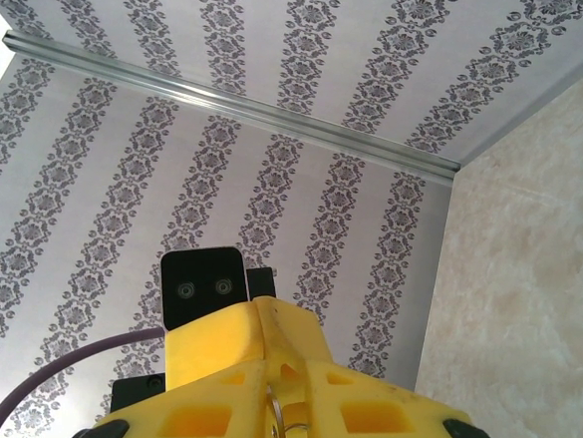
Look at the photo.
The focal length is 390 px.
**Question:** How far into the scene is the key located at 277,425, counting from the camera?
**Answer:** roughly 10.0 cm

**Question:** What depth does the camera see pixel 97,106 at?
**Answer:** roughly 79.6 cm

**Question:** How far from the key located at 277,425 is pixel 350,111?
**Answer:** roughly 70.5 cm

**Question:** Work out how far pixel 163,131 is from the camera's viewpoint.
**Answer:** roughly 79.6 cm

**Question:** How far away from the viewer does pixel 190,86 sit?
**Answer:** roughly 80.0 cm

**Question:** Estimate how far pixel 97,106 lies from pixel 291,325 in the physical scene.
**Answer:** roughly 83.6 cm

